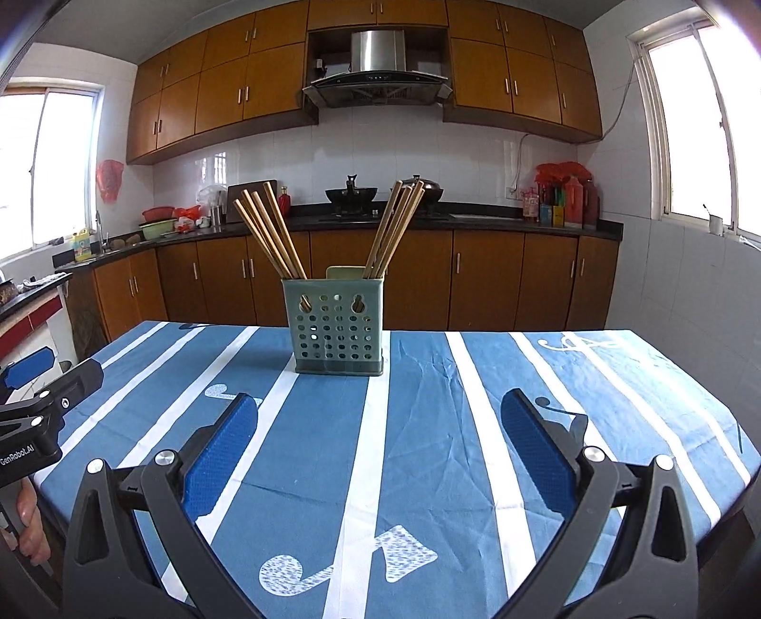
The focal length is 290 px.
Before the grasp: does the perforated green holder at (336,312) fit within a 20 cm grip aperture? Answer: yes
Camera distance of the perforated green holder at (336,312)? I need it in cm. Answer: 38.6 cm, roughly.
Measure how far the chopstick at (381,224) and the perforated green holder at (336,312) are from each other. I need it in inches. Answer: About 5.2 in apart.
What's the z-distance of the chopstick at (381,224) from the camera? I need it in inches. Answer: I'd estimate 12.5 in.
